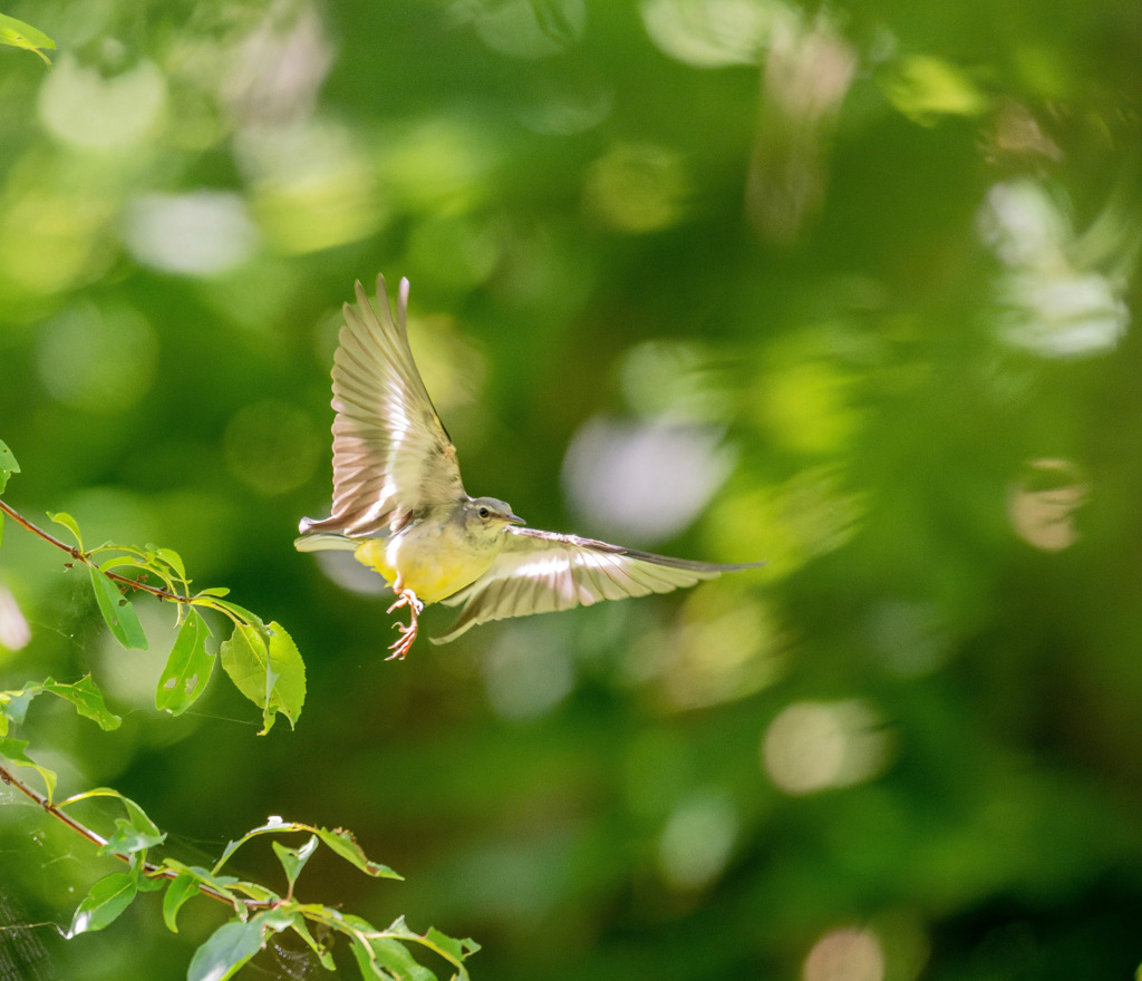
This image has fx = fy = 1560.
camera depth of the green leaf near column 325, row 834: 0.507 meters
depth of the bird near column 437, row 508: 0.572 meters
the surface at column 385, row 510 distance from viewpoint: 0.572 meters
